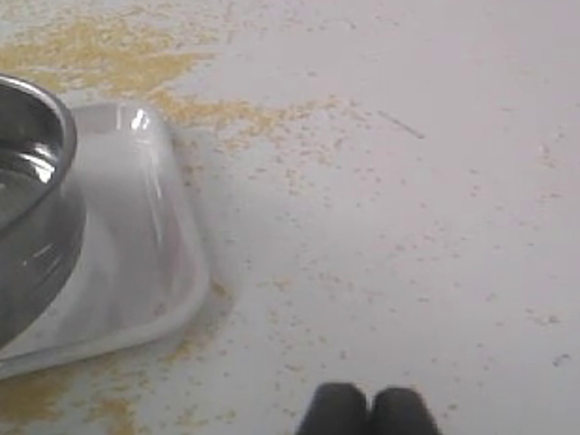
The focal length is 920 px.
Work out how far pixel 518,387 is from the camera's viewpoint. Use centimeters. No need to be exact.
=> 34 centimeters.
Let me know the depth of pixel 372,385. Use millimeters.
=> 344 millimeters.
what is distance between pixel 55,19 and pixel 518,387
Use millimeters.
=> 425 millimeters.
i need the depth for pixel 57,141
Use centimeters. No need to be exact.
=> 42 centimeters.
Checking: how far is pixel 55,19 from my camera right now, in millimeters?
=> 630 millimeters.
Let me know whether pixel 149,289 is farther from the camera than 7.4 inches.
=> Yes.
